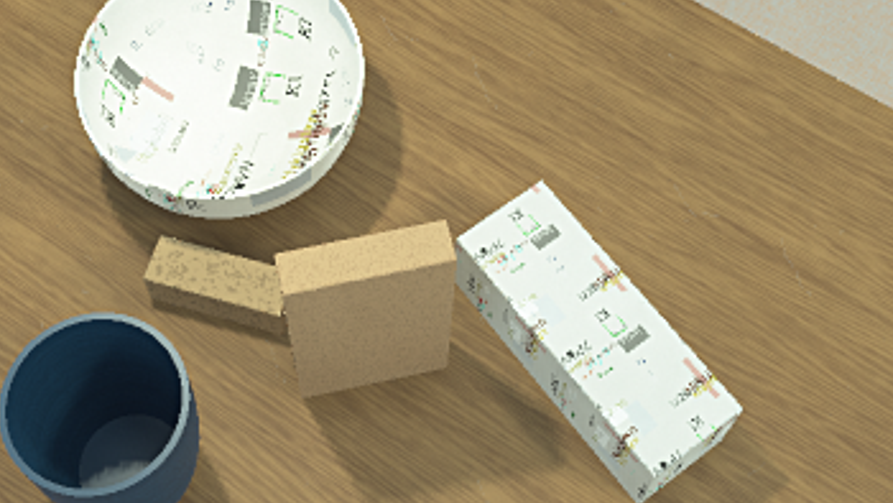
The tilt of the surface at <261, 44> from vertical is 46°.
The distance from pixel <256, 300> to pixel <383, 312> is 12.0 cm.
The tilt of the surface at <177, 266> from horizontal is 0°.
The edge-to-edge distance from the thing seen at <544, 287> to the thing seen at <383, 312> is 2.9 cm.
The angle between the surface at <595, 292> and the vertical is 90°.
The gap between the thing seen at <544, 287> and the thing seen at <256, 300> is 9.9 cm.
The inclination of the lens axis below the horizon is 66°.
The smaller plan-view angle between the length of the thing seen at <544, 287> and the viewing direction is 41°.
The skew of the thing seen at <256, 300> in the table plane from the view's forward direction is 79°.
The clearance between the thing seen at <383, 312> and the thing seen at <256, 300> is 1.9 cm.
